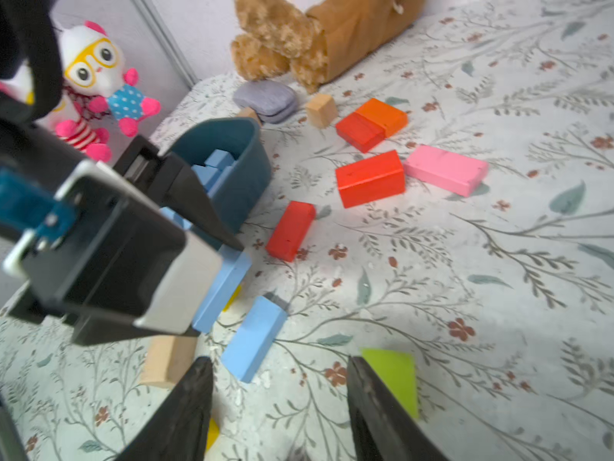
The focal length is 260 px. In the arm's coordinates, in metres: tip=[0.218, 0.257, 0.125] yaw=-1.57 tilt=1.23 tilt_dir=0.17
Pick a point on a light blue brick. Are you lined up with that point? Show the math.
Light blue brick: pixel (248, 348)
Going straight down, the gripper lands at: (355, 417)
Error right in the image ≈ -0.074 m
Error up in the image ≈ 0.045 m
Image right, in the arm's axes = (cos(yaw), sin(yaw)) = (cos(-1.57), sin(-1.57)) = (0.001, -1.000)
Image up, in the arm's axes = (-sin(yaw), cos(yaw)) = (1.000, 0.001)
Move = error right × image right + error up × image up = -0.074 × (0.001, -1.000) + 0.045 × (1.000, 0.001) = (0.045, 0.074) m
Goal = tip + move = (0.218, 0.257) + (0.045, 0.074) = (0.263, 0.331) m
Length of the move = √(0.045² + 0.074²) = 0.087 m
Lined up (within 0.02 m)? 0.087 ≥ 0.02, so no
